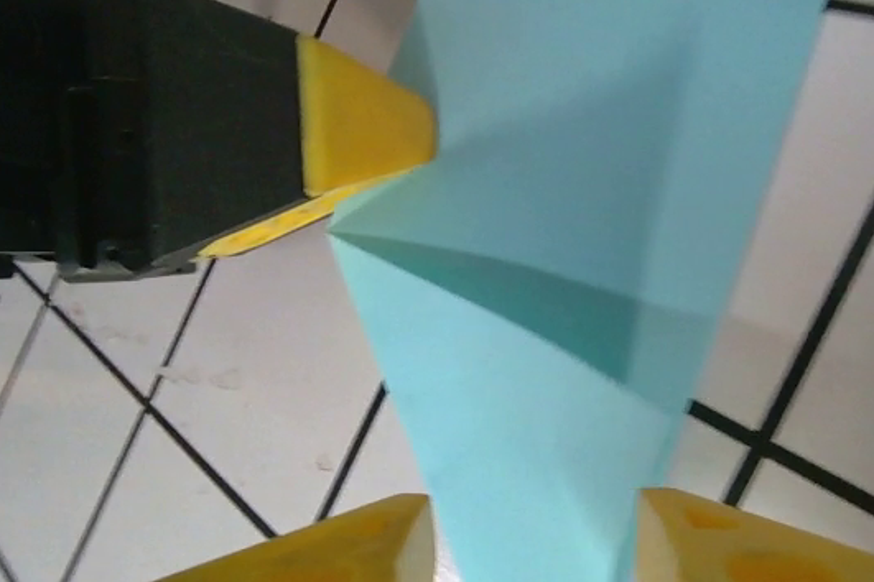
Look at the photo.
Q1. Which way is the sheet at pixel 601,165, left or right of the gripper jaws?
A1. right

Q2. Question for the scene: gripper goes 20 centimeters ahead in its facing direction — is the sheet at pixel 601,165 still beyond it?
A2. no

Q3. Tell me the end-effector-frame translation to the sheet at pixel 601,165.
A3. right 2.0 centimeters, up 2.4 centimeters, forward 10.1 centimeters

